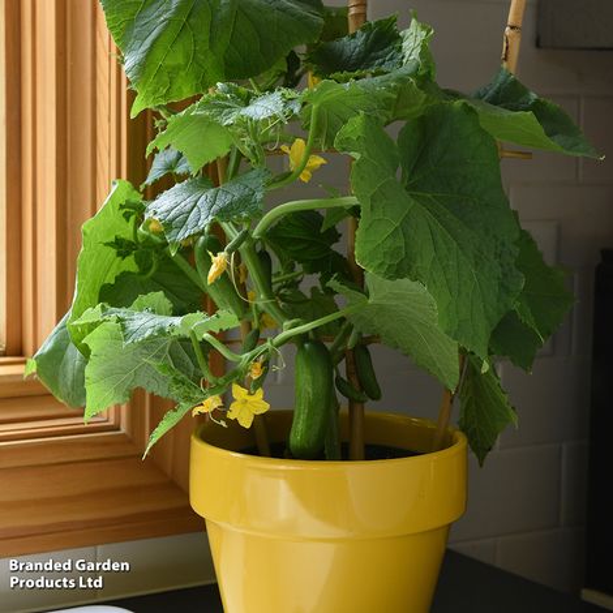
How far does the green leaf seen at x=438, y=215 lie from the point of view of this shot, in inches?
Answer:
about 61.5 in
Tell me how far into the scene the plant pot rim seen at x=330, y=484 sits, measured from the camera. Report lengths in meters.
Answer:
about 1.677 m
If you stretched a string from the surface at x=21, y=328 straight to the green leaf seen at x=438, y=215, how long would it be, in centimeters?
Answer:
about 72.5 cm
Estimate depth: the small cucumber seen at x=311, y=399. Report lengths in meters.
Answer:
about 1.692 m
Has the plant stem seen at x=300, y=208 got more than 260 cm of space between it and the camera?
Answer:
no
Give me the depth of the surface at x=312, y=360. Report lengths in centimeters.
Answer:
about 168.5 cm
